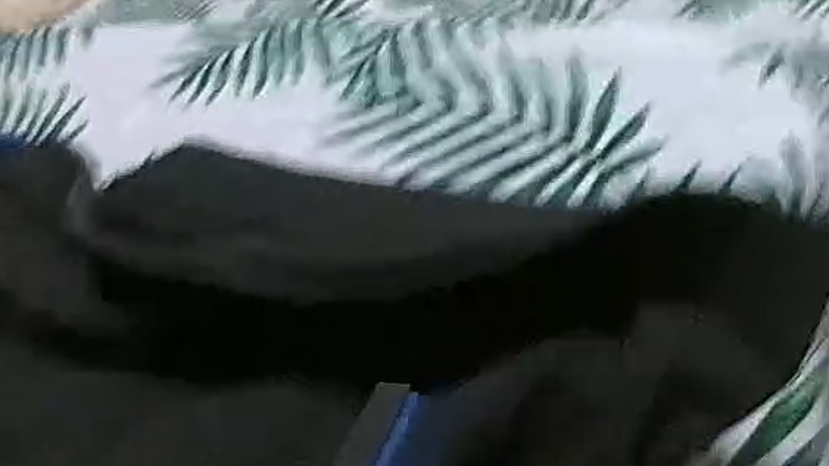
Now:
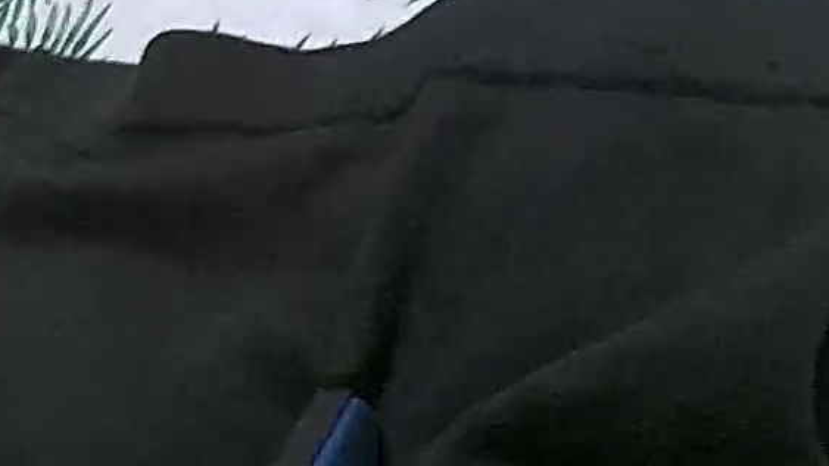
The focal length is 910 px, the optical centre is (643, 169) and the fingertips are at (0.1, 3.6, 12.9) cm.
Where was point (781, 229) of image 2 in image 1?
[623, 359]
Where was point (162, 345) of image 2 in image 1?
[124, 403]
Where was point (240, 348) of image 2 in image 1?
[189, 410]
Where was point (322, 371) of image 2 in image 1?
[257, 436]
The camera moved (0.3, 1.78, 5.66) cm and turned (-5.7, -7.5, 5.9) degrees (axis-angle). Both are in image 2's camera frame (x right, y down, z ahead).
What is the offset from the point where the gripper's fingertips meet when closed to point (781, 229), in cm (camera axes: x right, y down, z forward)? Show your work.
Same point in image 1: (623, 359)
Lens distortion: too large to triangulate
Depth by eye ~ 11.7 cm
Right of the camera = (x - centre x) * depth / focal length = (781 - 643) * 11.7 / 910 = 1.8 cm
Down from the camera = (y - centre y) * depth / focal length = (229 - 169) * 11.7 / 910 = 0.8 cm
From the fingertips = (right, down, depth) - fingertips = (1.8, 0.8, 11.7) - (0.1, 3.6, 12.9) = (1.7, -2.8, -1.2) cm
Between the fingers? no
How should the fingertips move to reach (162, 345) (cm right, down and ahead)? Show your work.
Same point in image 1: (124, 403)
Lens distortion: too large to triangulate
Depth by eye ~ 13.4 cm
Right of the camera ~ -8.0 cm
Down from the camera ~ 2.9 cm
From the fingertips = (right, down, depth) - fingertips = (-8.0, 2.9, 13.4) - (0.1, 3.6, 12.9) = (-8.1, -0.7, 0.5) cm
Between the fingers? no
